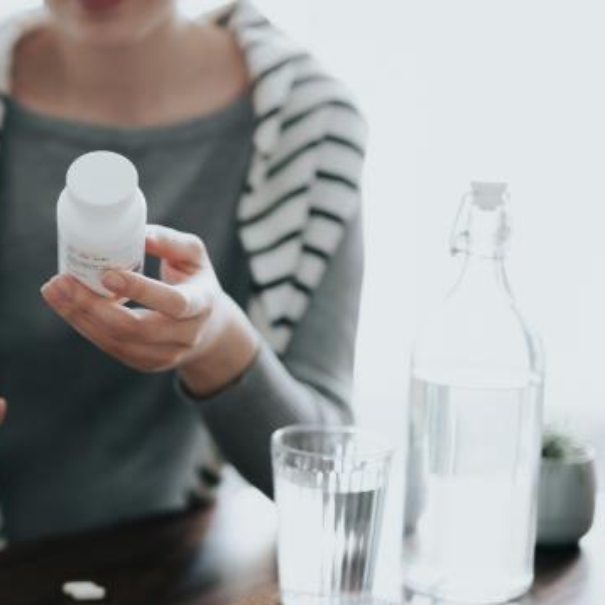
(1) real length of the white pill bottle located at [100, 218], in m? Leave out the unit.
Solution: 0.09
(2) Tell me the width of the white pill bottle located at [100, 218] in the real world. Give it in m. Leave out the unit.
Solution: 0.06
(3) Do you know how wide the glass water bottle located at [474, 423] is, in m? Leave out the unit.
Solution: 0.09
(4) So how long's the glass water bottle located at [474, 423], in m? Leave out the unit.
Solution: 0.30
